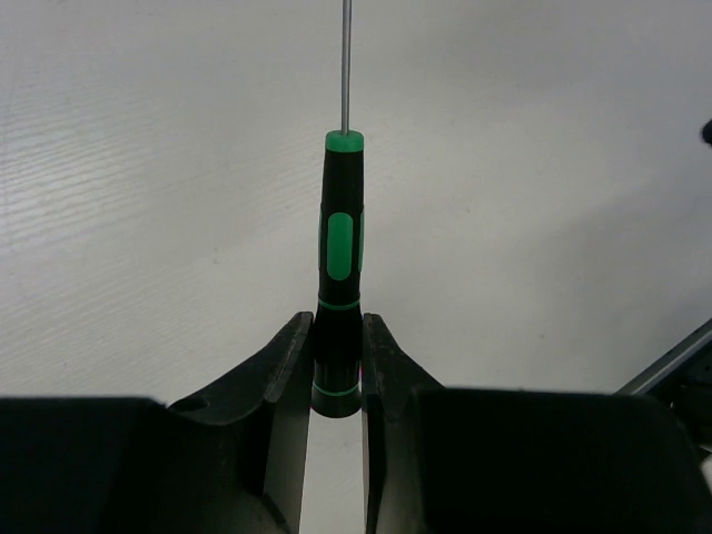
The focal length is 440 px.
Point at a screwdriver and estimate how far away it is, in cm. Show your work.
Pixel: (340, 239)
Edges: (320, 208), (363, 209)
Apparent size = sqrt((363 - 320)^2 + (209 - 208)^2) = 43 px
Actual size ≈ 1.1 cm
Distance = focal length * actual size / apparent size = 440 * 1.1 / 43 = 11.3 cm
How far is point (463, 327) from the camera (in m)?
0.34
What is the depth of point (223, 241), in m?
0.27
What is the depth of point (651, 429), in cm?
3.2
